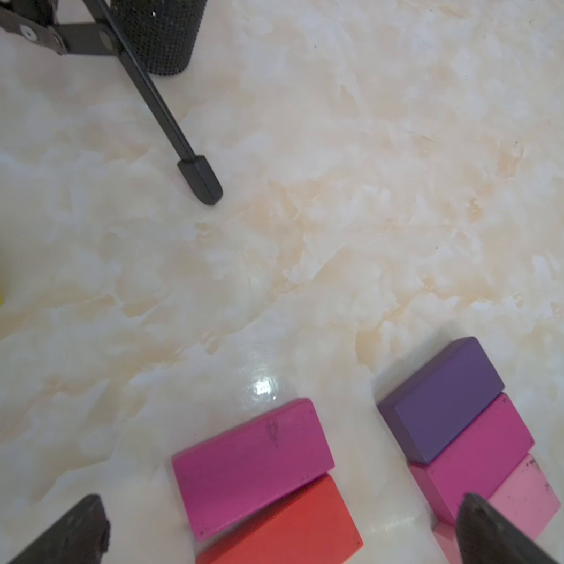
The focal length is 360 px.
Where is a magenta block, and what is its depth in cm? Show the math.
Position in the image: (251, 464)
Edges: (183, 499), (324, 435)
Apparent size = √((324 - 183)² + (499 - 435)²) = 155 px
Actual size ≈ 5.9 cm
Distance from the camera = focal length × actual size / apparent size = 360 × 5.9 / 155 = 13.7 cm
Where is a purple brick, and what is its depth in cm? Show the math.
Position in the image: (436, 402)
Edges: (396, 439), (489, 361)
Apparent size = √((489 - 396)² + (439 - 361)²) = 121 px
Actual size ≈ 6.1 cm
Distance from the camera = focal length × actual size / apparent size = 360 × 6.1 / 121 = 18.1 cm
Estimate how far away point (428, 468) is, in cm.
15.9
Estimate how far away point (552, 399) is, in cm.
20.6
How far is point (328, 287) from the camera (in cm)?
18.2
